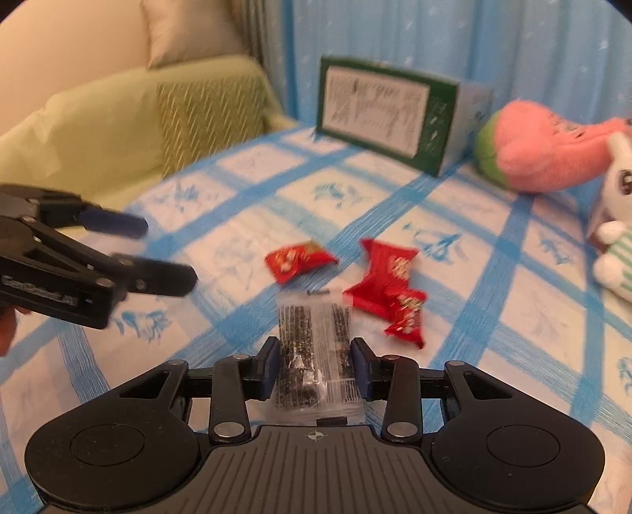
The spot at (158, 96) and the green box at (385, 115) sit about 0.956 m from each other.
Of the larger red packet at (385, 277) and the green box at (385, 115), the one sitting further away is the green box.
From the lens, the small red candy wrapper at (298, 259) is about 0.210 m away.
